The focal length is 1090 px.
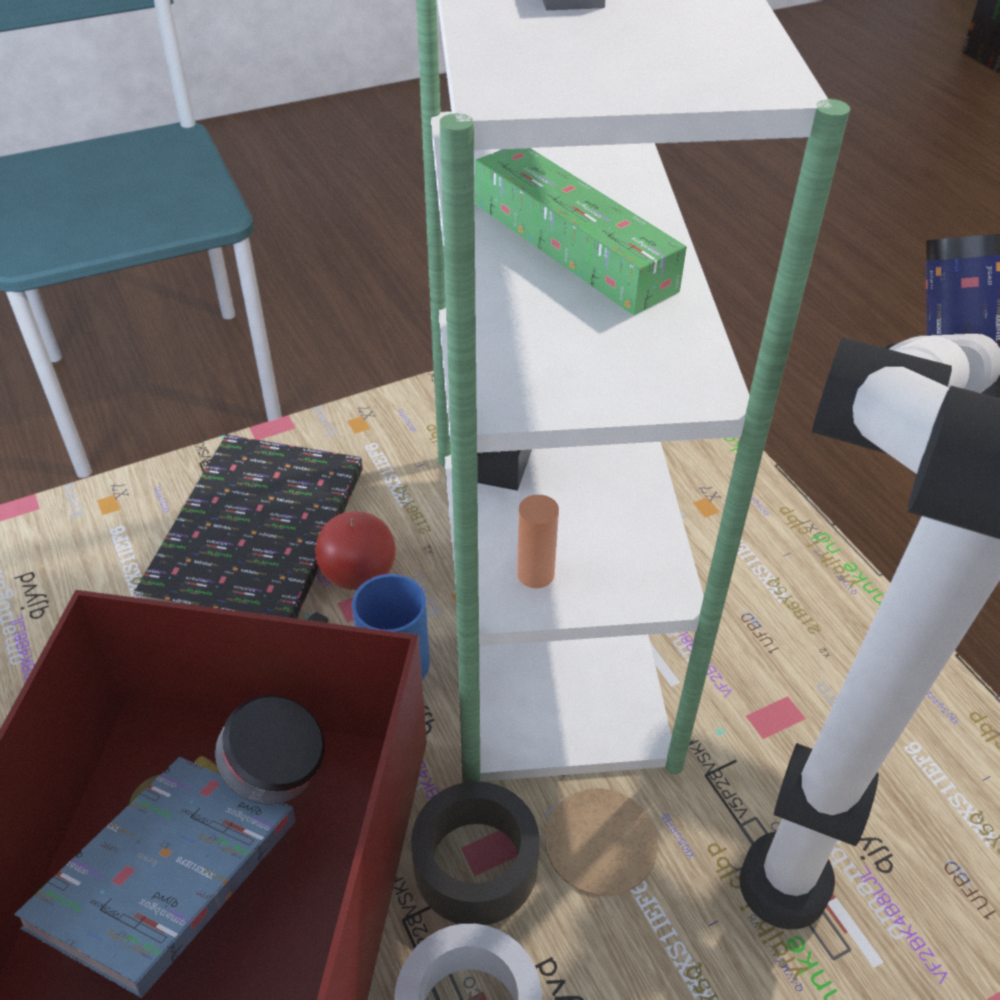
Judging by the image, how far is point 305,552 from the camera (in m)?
1.166

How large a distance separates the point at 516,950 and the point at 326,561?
0.433 m

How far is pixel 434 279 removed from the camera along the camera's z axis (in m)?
1.095

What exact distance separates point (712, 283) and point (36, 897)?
2095mm

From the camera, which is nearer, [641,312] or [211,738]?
[641,312]

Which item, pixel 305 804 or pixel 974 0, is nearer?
pixel 305 804

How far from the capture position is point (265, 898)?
3.031ft

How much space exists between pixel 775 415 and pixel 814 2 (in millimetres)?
2119

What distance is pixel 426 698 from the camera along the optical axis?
106.5 cm

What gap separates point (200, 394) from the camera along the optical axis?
7.475 ft

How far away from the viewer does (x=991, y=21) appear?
3277 millimetres

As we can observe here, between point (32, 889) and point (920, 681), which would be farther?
point (32, 889)

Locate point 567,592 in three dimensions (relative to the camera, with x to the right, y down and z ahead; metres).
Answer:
(0.054, 0.073, 0.869)

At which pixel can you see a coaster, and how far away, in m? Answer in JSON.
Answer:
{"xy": [601, 842], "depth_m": 0.960}

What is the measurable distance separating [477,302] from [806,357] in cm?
174.2

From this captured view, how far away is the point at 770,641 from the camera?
3.658 ft

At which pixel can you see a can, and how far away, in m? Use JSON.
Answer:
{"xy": [270, 749], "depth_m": 0.886}

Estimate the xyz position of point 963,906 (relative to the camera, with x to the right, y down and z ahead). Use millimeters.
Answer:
(393, 344, 927)

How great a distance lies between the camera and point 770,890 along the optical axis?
35.39 inches
